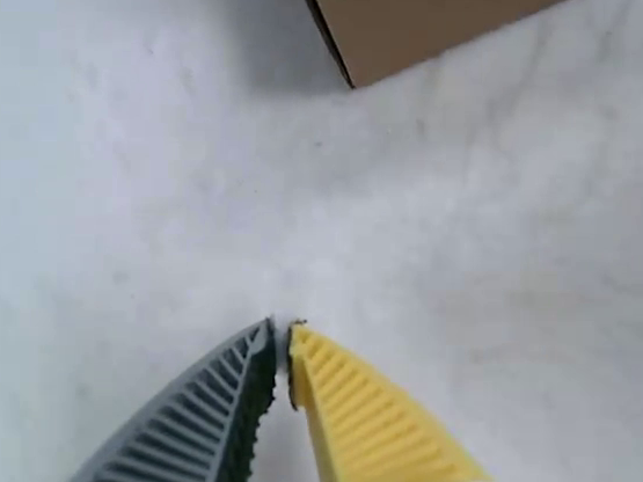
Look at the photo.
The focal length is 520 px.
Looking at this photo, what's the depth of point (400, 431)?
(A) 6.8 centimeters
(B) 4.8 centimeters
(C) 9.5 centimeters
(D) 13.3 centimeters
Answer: C
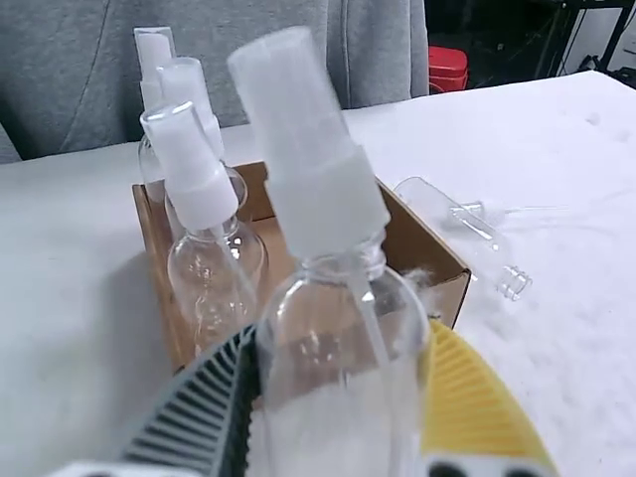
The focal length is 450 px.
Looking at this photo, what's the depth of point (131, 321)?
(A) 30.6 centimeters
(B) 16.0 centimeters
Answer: A
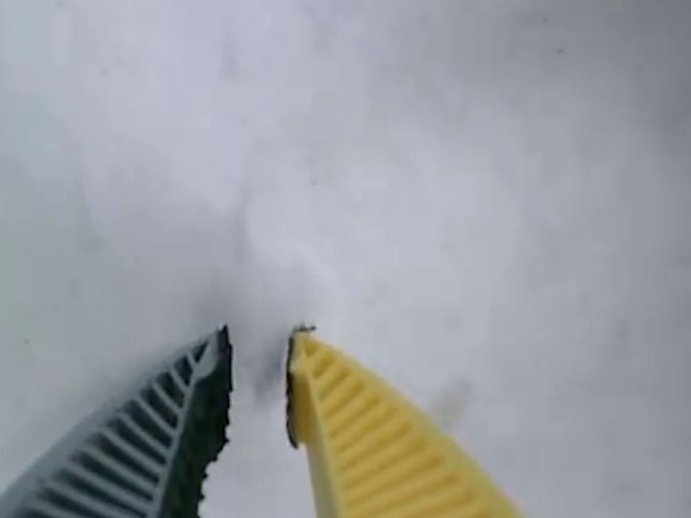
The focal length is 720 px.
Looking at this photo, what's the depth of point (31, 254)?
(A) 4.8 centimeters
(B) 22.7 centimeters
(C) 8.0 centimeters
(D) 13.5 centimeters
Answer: D
